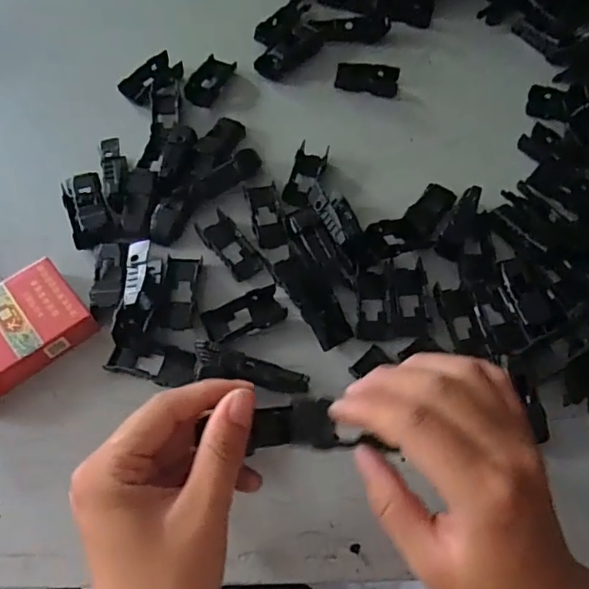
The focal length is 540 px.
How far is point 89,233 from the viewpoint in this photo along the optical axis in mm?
373

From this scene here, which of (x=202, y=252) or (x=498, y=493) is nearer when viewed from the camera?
(x=498, y=493)

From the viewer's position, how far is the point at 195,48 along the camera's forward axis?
18.77 inches

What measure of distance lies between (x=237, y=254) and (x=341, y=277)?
0.075 meters

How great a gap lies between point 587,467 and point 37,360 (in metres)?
0.333

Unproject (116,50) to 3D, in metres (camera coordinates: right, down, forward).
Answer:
(-0.159, -0.218, 0.485)

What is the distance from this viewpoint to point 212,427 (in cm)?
22.8

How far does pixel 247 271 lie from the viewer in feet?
1.226

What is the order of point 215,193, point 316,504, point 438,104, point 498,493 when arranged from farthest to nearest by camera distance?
point 438,104, point 215,193, point 316,504, point 498,493

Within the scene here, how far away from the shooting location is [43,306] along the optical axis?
33.2cm

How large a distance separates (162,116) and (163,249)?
134mm

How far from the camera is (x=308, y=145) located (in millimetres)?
429

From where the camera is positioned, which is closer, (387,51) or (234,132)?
(234,132)

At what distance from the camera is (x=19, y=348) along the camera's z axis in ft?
1.052

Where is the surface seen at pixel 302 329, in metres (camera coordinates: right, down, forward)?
(0.005, 0.023, 0.355)

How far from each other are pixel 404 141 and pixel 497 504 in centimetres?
31.7

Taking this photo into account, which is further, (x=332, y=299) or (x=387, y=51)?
(x=387, y=51)

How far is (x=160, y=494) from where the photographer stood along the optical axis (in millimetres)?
218

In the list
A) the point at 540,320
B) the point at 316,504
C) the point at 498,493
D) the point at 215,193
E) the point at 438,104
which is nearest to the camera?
the point at 498,493

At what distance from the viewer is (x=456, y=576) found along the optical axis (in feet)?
0.693

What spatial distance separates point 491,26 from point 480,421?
437 mm

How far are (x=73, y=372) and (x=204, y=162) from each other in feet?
0.573

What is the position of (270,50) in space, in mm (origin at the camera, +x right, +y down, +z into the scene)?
(-21, -211, 469)
